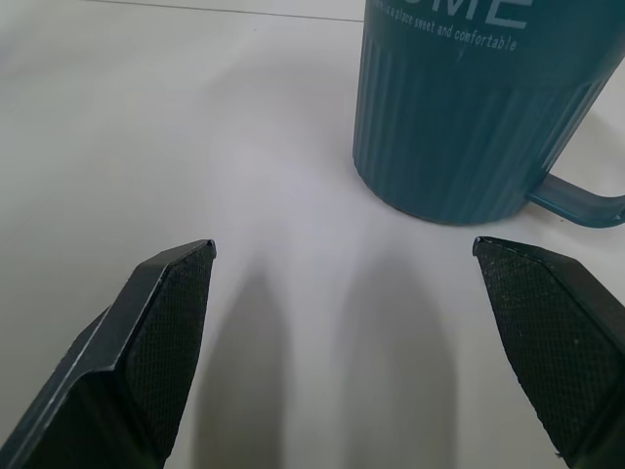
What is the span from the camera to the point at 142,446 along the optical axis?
0.064m

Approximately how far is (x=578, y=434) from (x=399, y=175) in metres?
0.083

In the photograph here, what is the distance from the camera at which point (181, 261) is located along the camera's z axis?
7.9 cm

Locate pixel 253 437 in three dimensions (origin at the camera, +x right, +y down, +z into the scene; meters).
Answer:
(-0.013, 0.051, 0.095)

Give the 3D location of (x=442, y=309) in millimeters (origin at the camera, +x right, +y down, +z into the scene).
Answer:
(41, 23, 117)

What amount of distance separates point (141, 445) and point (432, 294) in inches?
3.51

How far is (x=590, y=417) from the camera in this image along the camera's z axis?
61mm

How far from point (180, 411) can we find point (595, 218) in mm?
125

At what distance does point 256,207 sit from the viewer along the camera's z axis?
14.6 centimetres

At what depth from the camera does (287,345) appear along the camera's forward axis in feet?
0.363

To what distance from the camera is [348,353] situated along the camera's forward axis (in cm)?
11.0

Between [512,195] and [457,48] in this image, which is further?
[512,195]

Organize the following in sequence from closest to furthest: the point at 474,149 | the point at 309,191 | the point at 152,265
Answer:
the point at 152,265 → the point at 474,149 → the point at 309,191

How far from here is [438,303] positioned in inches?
4.66

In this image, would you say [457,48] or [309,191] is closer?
[457,48]

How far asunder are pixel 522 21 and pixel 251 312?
0.325ft

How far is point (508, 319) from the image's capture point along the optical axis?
0.277 feet

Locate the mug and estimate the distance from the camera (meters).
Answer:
(478, 116), 0.098 meters
